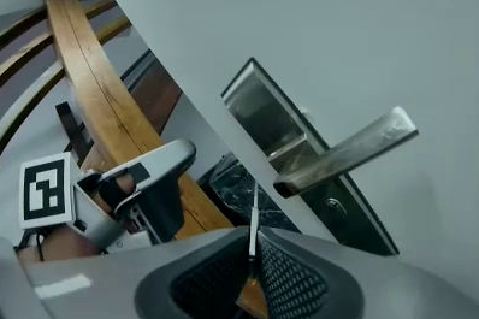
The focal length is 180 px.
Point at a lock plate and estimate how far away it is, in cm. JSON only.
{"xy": [275, 125], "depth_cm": 20.8}
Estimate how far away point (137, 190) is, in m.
0.16
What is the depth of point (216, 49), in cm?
21.1
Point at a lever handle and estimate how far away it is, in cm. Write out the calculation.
Location: (354, 146)
Edges: (337, 143), (352, 170)
Apparent span = sqrt((352 - 337)^2 + (170 - 143)^2) = 31 px
True span ≈ 2.2 cm
Depth = focal length * true span / apparent span = 180 * 2.2 / 31 = 12.8 cm
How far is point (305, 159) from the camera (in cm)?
20.1
